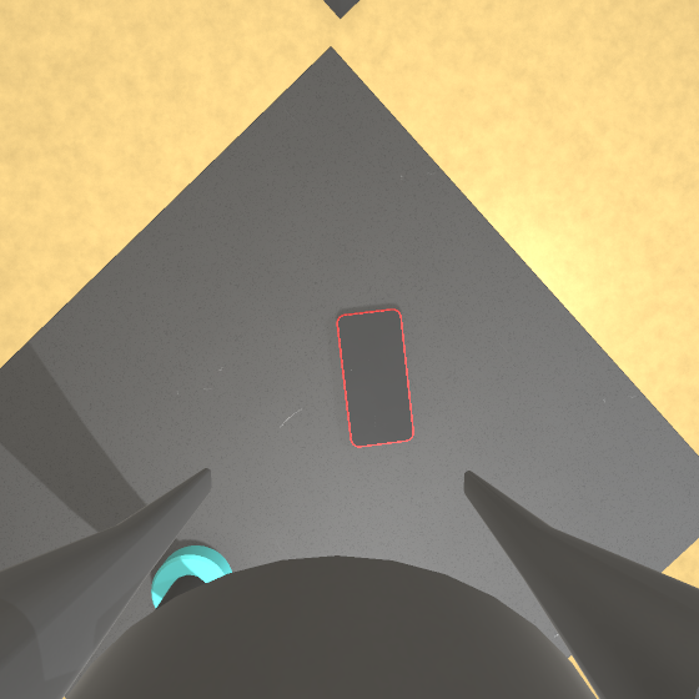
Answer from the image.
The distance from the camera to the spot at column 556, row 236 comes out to 51 inches.
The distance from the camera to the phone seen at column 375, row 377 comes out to 16 inches.
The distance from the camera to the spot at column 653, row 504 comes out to 17 inches.
